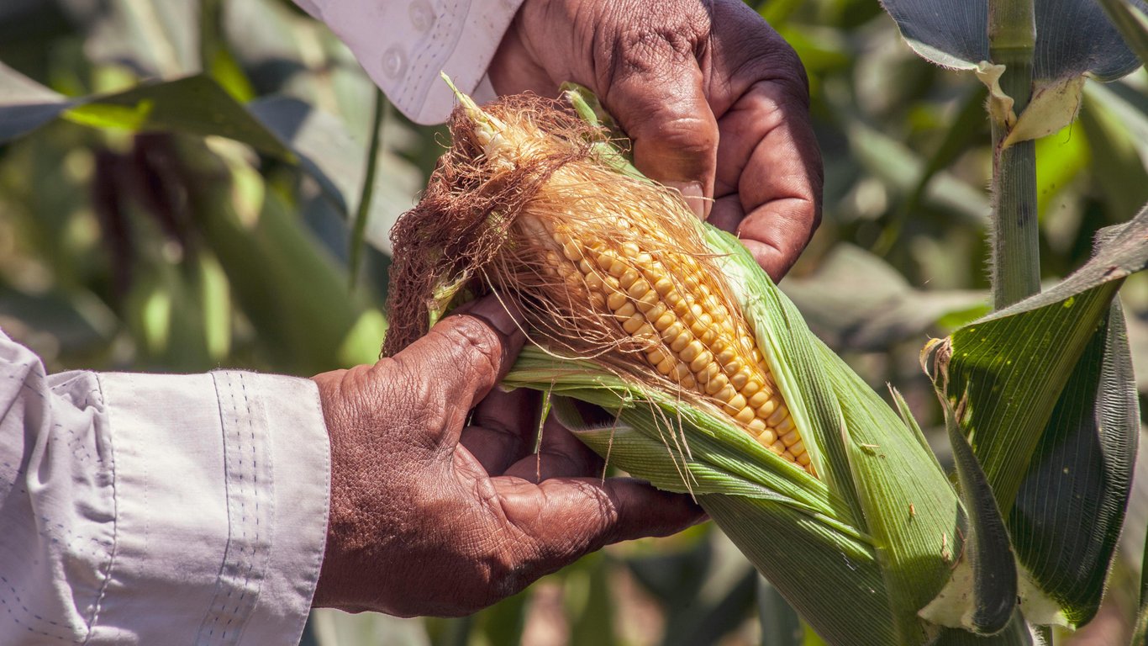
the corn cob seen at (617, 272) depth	556 millimeters.
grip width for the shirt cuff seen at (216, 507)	63 millimeters.
